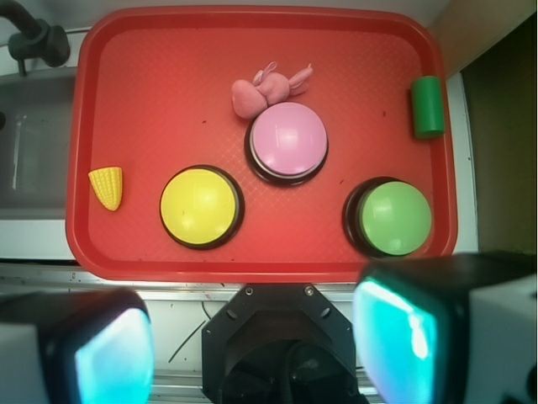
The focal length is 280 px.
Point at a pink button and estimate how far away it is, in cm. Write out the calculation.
Location: (288, 140)
Endpoints: (250, 141), (327, 141)
Size in the image = 327 - 250 = 77 px
True size ≈ 7.3 cm
Depth = focal length * true size / size in the image = 280 * 7.3 / 77 = 26.5 cm
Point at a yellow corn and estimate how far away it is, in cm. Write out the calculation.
Location: (106, 186)
Endpoints: (105, 167), (105, 207)
Size in the image = 207 - 167 = 40 px
True size ≈ 3.9 cm
Depth = focal length * true size / size in the image = 280 * 3.9 / 40 = 27.3 cm
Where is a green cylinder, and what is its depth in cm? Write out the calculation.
Location: (426, 107)
Endpoints: (412, 108), (443, 105)
Size in the image = sqrt((443 - 412)^2 + (108 - 105)^2) = 31 px
True size ≈ 3.1 cm
Depth = focal length * true size / size in the image = 280 * 3.1 / 31 = 28.0 cm
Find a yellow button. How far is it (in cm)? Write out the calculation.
Location: (202, 208)
Endpoints: (198, 168), (198, 244)
Size in the image = 244 - 168 = 76 px
True size ≈ 7.0 cm
Depth = focal length * true size / size in the image = 280 * 7.0 / 76 = 25.8 cm
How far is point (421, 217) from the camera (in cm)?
25.8
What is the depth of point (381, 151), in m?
0.297
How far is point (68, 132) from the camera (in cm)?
30.6
